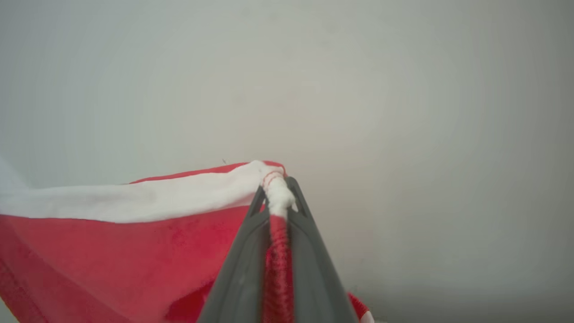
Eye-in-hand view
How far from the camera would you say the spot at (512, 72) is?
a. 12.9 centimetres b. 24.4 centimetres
b
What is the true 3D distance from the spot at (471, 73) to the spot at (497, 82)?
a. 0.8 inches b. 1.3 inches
b
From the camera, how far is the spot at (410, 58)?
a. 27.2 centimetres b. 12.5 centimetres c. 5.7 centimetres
a
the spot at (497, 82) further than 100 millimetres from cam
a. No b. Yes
b
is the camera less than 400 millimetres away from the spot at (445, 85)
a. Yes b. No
a
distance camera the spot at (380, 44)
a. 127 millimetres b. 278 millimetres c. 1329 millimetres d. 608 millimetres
b
